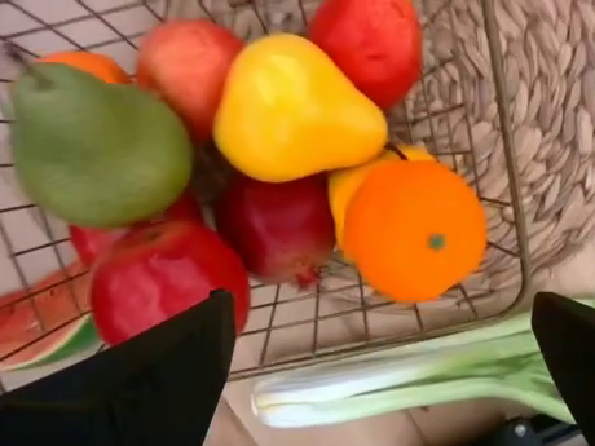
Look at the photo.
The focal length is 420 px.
(1) the spot where the green pear located at (97, 144) is: what camera-relative move (left/right, up/down, forward/back) gets the orange located at (413, 225) there? (Unit: cm) Count left and down and forward as positive.
Solution: +14.1, -3.6, -1.1
(2) Which way do you shift the gripper sideways to narrow the gap between it and the yellow pear located at (291, 109)?
Solution: left
(3) Is the orange located at (413, 225) down or up from the yellow pear located at (291, 109) as it appears in the image?
Solution: down
